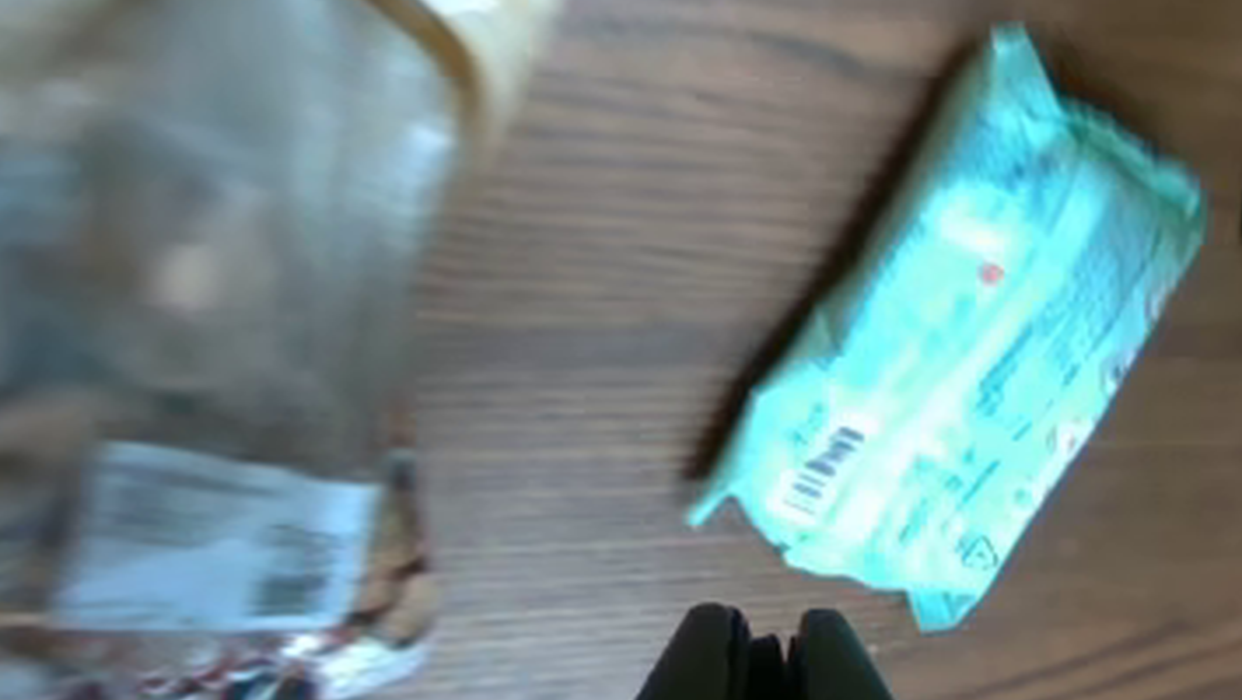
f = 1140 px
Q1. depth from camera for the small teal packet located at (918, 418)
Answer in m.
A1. 0.264 m

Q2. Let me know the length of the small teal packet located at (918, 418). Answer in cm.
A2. 12.7 cm

